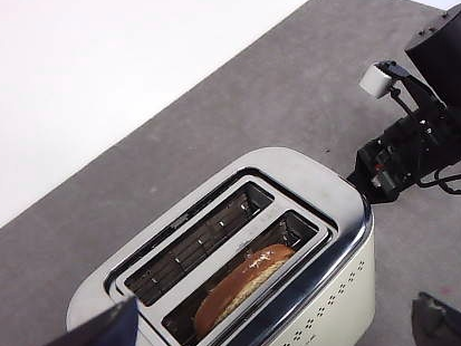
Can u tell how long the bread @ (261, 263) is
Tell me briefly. At its longest, the bread @ (261, 263) measures roughly 9.6 centimeters.
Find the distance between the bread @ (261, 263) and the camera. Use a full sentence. The picture puts the bread @ (261, 263) at a depth of 40.2 centimeters.
